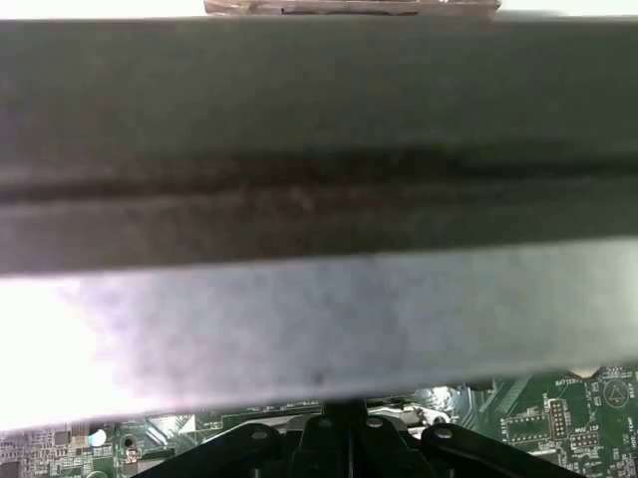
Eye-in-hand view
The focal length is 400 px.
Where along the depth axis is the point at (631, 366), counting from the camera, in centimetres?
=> It's 18.2 cm away.
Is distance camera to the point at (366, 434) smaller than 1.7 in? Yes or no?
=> no
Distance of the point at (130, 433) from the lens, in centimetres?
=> Somewhere near 15.6 cm.
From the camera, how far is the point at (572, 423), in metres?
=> I'd say 0.176 m.
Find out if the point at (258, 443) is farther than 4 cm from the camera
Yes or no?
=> yes
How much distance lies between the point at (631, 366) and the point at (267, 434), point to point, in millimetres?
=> Estimated: 180 mm.
